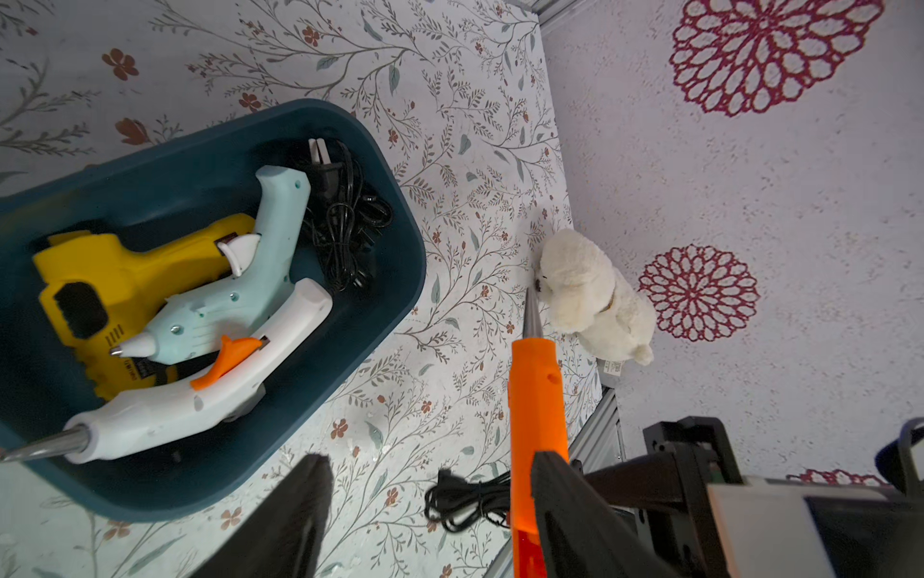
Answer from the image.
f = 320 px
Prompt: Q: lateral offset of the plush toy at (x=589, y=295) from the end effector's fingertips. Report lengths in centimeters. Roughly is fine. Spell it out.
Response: right by twenty-one centimetres

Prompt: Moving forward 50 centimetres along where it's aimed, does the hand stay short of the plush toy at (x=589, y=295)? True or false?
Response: false

